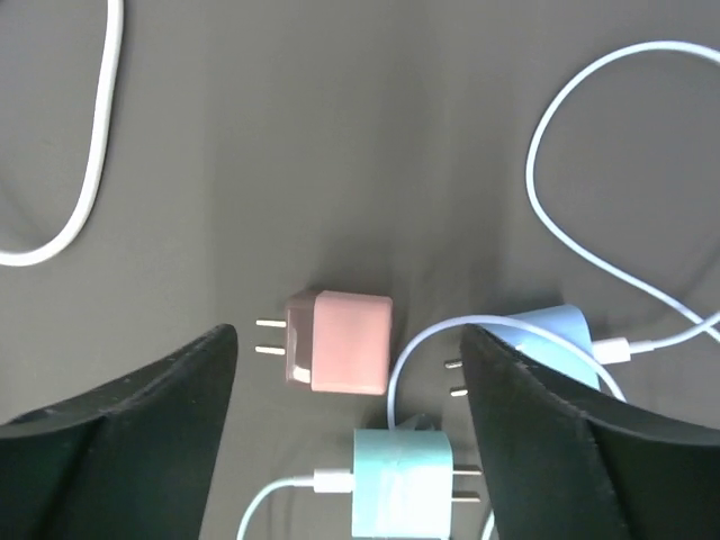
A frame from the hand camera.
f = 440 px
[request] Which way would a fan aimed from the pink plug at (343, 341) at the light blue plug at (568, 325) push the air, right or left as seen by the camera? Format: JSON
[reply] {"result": "right"}
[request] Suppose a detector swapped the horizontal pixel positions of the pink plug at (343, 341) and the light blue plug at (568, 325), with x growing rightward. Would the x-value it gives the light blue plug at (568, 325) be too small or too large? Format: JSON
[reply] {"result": "too small"}
